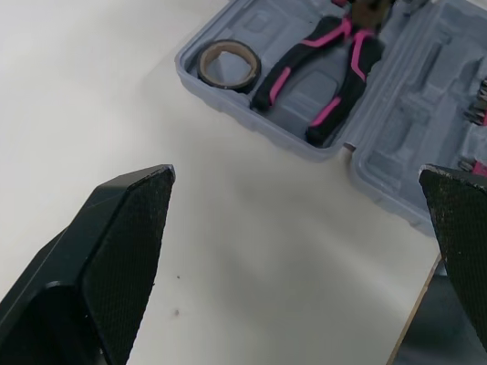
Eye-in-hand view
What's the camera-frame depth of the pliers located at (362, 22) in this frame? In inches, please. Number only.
10.6
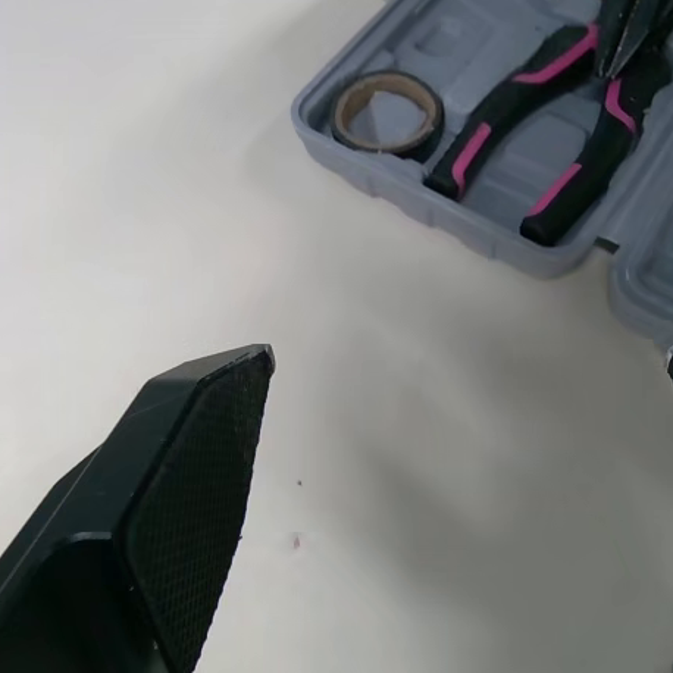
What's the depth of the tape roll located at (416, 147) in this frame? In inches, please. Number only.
8.4
